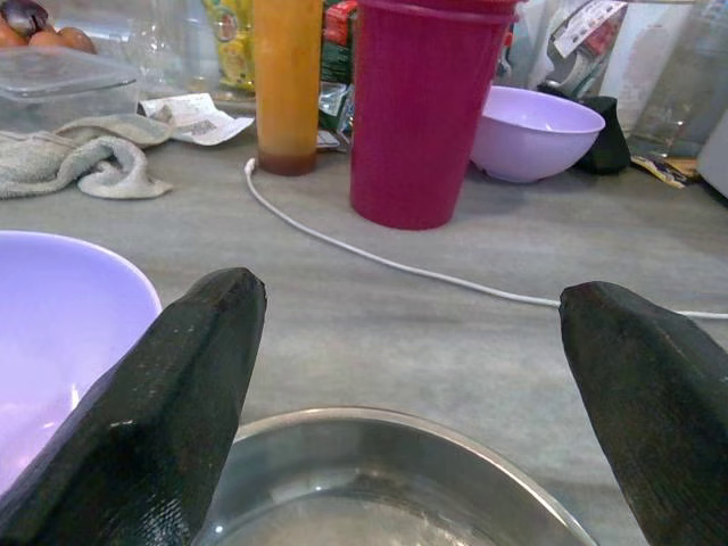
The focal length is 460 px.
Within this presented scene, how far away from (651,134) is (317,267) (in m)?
0.457

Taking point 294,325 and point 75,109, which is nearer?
point 294,325

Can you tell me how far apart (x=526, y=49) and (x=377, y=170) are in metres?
0.304

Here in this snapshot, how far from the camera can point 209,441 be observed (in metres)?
0.071

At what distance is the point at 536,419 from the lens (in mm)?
212

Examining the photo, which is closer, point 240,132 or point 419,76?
point 419,76

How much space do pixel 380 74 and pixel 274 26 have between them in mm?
99

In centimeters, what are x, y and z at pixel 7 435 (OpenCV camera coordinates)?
(-12.3, 5.8, 15.7)

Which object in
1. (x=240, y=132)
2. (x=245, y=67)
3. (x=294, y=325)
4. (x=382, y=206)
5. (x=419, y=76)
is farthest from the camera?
(x=245, y=67)

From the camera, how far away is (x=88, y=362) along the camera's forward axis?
6.53 inches

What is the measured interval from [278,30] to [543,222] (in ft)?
0.824

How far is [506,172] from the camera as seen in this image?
1.376 ft

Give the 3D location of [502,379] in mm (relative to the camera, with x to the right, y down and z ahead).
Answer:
(67, 56, 230)

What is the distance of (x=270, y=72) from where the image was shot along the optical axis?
349mm

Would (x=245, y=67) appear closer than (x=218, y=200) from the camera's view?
No

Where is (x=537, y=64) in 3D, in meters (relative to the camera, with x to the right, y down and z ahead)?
(0.187, -0.222, 0.507)

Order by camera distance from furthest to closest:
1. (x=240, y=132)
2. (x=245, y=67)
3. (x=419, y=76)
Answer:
(x=245, y=67)
(x=240, y=132)
(x=419, y=76)

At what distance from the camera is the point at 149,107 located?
437mm

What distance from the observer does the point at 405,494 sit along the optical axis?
0.158m

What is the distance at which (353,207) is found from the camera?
360 millimetres

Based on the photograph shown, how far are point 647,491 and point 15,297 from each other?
201mm

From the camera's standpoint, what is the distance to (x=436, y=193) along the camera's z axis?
0.330 metres

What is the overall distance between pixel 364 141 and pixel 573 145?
0.621 ft
